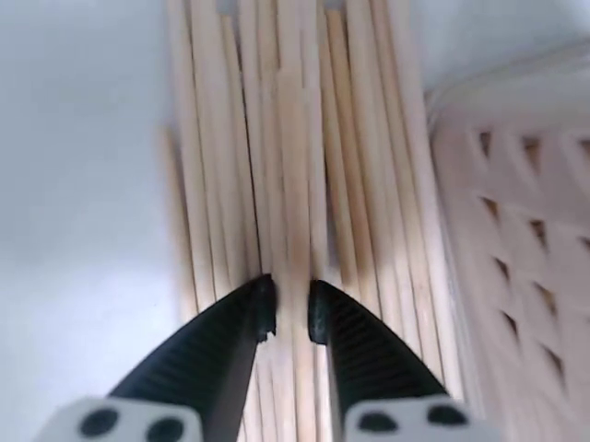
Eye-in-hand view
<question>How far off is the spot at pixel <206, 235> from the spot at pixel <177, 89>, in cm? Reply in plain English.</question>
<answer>The straight-line distance between the spot at pixel <177, 89> and the spot at pixel <206, 235> is 4.1 cm.</answer>
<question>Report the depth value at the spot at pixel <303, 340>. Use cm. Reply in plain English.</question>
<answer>The spot at pixel <303, 340> appears at a camera distance of 12.5 cm.</answer>
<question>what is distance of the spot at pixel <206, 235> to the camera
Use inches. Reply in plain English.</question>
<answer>In camera coordinates, the spot at pixel <206, 235> has a depth of 4.8 in.</answer>
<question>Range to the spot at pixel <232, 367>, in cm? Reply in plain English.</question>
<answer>In this image, the depth of the spot at pixel <232, 367> is roughly 9.2 cm.</answer>
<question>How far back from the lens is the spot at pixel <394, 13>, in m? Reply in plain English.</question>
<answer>In camera coordinates, the spot at pixel <394, 13> has a depth of 0.112 m.</answer>
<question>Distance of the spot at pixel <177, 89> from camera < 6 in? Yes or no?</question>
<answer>Yes.</answer>
